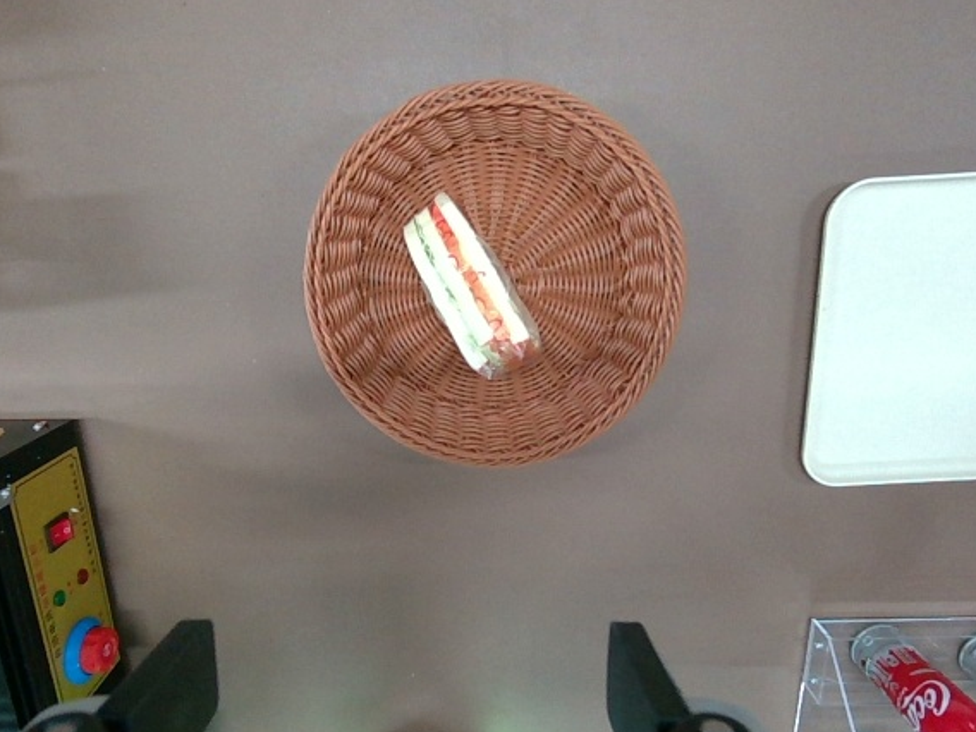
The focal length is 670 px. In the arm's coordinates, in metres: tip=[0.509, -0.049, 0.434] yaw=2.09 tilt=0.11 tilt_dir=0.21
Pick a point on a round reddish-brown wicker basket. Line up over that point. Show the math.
Round reddish-brown wicker basket: pixel (600, 358)
Spot straight below the gripper: (466, 342)
Error right in the picture ≈ 0.114 m
Error up in the picture ≈ -0.011 m
Picture right, in the arm's axes = (cos(yaw), sin(yaw)) = (cos(2.09), sin(2.09)) = (-0.496, 0.868)
Picture up, in the arm's axes = (-sin(yaw), cos(yaw)) = (-0.868, -0.496)
Move = error right × picture right + error up × picture up = 0.114 × (-0.496, 0.868) + (-0.011) × (-0.868, -0.496) = (-0.047, 0.104) m
Target = tip + move = (0.509, -0.049) + (-0.047, 0.104) = (0.462, 0.055) m
Distance to move = √((-0.047)² + 0.104²) = 0.114 m
Lined up before the move (within 0.02 m)? 0.114 ≥ 0.02, so no
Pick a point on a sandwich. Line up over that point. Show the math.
Sandwich: pixel (471, 289)
Spot straight below the gripper: (466, 342)
Error right in the picture ≈ 0.008 m
Error up in the picture ≈ 0.054 m
Picture right, in the arm's axes = (cos(yaw), sin(yaw)) = (cos(2.09), sin(2.09)) = (-0.496, 0.868)
Picture up, in the arm's axes = (-sin(yaw), cos(yaw)) = (-0.868, -0.496)
Move = error right × picture right + error up × picture up = 0.008 × (-0.496, 0.868) + 0.054 × (-0.868, -0.496) = (-0.051, -0.020) m
Target = tip + move = (0.509, -0.049) + (-0.051, -0.020) = (0.458, -0.069) m
Distance to move = √((-0.051)² + (-0.020)²) = 0.055 m
Lined up before the move (within 0.02 m)? 0.055 ≥ 0.02, so no
